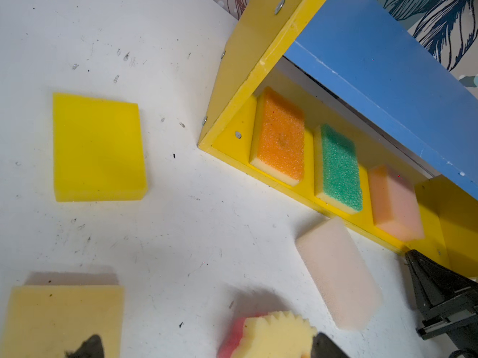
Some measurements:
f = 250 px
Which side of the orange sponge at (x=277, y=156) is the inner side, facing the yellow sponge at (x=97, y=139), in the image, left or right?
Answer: left
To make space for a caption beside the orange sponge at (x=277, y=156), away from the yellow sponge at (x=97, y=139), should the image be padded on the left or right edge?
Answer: right
